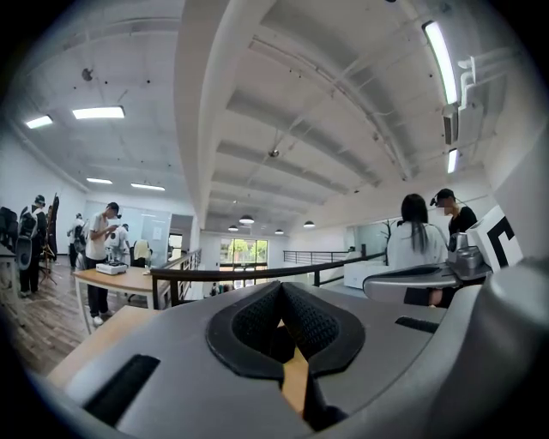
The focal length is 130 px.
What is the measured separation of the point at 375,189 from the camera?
4.860 metres

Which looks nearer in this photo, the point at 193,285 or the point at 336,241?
the point at 193,285

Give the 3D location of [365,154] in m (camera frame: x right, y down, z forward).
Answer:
(2.525, -1.844, 3.134)

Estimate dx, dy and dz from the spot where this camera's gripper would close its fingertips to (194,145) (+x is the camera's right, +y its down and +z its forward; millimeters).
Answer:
(-851, -785, 958)

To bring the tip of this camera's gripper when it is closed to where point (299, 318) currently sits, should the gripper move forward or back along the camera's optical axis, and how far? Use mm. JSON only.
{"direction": "back", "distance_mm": 34}

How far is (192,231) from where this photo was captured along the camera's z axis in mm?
4616

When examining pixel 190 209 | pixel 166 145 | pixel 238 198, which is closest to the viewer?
pixel 166 145

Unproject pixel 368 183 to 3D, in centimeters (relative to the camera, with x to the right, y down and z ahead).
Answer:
(390.0, -149.5, 490.4)

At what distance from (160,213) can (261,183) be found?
417.9 cm

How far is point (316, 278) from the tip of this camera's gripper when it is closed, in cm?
154.8

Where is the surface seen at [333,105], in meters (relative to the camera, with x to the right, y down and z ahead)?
(1.012, -2.088, 1.856)

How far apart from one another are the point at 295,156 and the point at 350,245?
5248 mm

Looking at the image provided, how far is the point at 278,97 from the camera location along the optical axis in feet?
5.940

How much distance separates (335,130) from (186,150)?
115.97 inches

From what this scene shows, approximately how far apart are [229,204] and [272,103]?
199.99 inches

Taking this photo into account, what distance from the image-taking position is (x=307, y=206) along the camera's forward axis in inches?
285.56

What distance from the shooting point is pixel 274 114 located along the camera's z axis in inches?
85.83

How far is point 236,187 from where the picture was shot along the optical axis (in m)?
5.106

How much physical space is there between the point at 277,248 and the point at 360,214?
472.5cm

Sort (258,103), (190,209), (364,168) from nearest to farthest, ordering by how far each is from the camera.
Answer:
1. (258,103)
2. (364,168)
3. (190,209)

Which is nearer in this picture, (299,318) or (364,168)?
(299,318)

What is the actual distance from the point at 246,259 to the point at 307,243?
344.1cm

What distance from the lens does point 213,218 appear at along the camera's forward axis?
641.4cm

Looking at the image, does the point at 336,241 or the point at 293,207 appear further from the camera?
the point at 293,207

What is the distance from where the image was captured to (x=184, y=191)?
14.870ft

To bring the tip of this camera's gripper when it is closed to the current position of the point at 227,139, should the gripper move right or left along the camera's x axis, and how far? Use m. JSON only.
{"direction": "left", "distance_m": 1.305}

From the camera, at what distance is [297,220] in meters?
7.662
